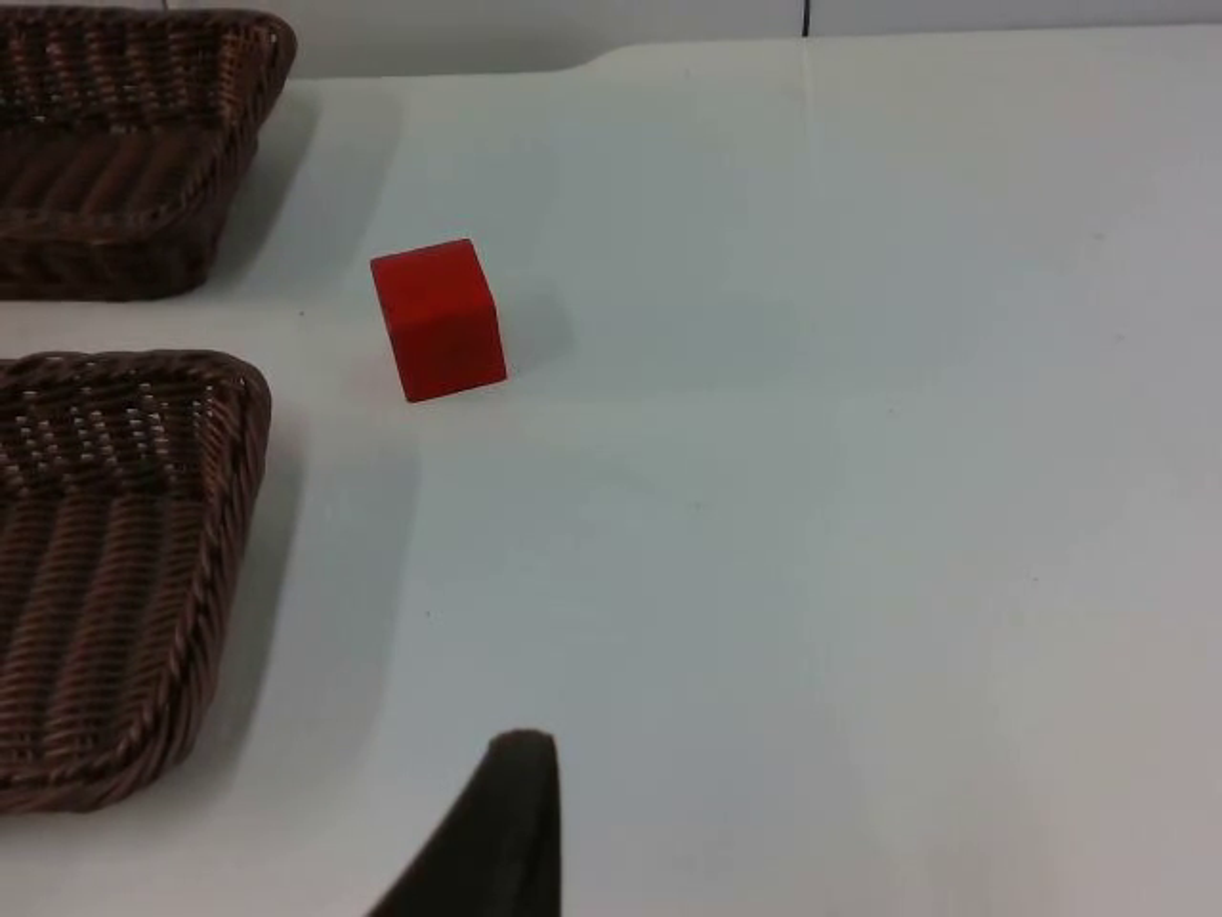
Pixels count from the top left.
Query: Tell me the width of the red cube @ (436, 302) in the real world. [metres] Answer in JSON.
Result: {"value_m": 0.05}
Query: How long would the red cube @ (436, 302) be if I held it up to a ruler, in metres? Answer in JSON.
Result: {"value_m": 0.07}
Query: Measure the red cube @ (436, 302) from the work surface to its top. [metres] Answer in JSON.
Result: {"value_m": 0.05}
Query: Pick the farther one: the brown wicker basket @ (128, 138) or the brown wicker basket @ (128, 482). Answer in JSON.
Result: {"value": "brown wicker basket @ (128, 138)"}
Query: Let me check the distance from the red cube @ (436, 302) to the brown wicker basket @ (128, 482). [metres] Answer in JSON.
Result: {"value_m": 0.15}
